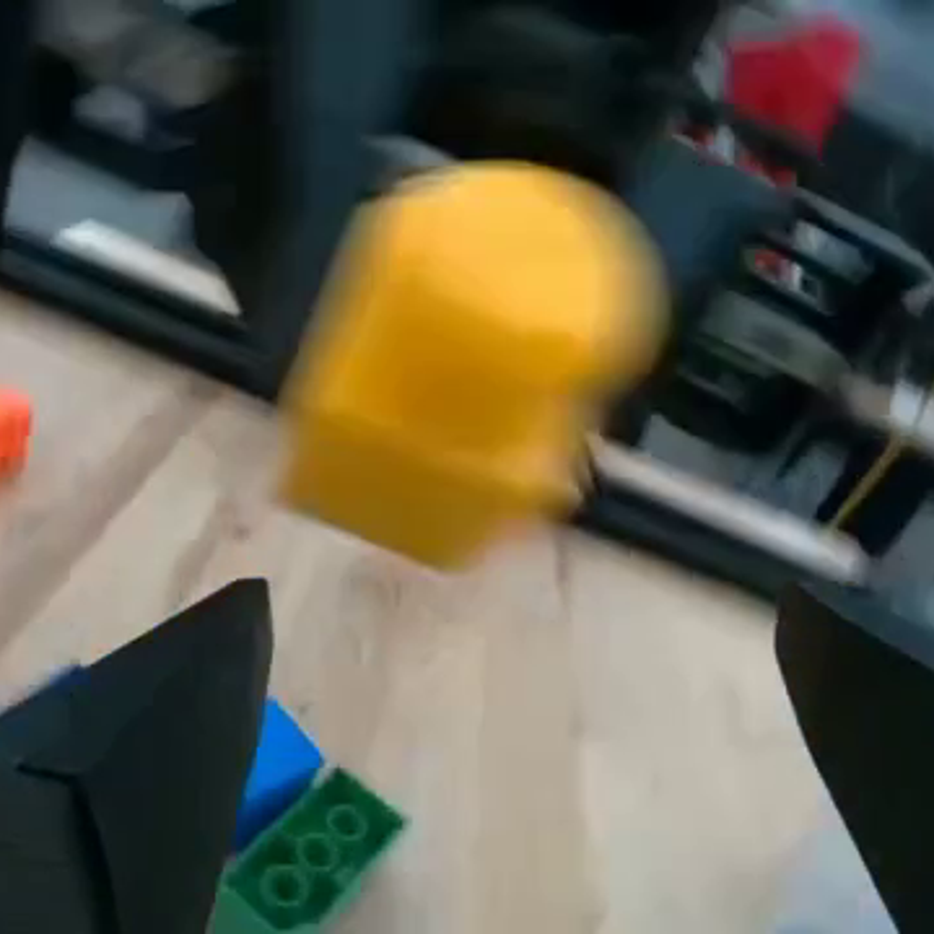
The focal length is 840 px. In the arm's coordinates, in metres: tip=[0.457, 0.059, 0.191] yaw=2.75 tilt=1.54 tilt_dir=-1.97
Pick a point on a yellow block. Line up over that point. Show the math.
Yellow block: at (470, 351)
Spot straight below the gripper: below the image
Gap right in the image ≈ -0.021 m
Gap up in the image ≈ -0.010 m, after correcting for the viewing angle (in raw pixels, the point is above the landing spot)
Image right, in the arm's axes = (cos(yaw), sin(yaw)) = (cos(2.75), sin(2.75)) = (-0.924, 0.382)
Image up, in the arm's axes = (-sin(yaw), cos(yaw)) = (-0.382, -0.924)
Move = gap right × image right + gap up × image up = -0.021 × (-0.924, 0.382) + (-0.010) × (-0.382, -0.924) = (0.023, 0.001) m
New position = tip + move = (0.457, 0.059) + (0.023, 0.001) = (0.480, 0.060) m
Distance to move = √(0.023² + 0.001²) = 0.023 m
Lined up before the move (within 0.02 m)? 0.023 ≥ 0.02, so no
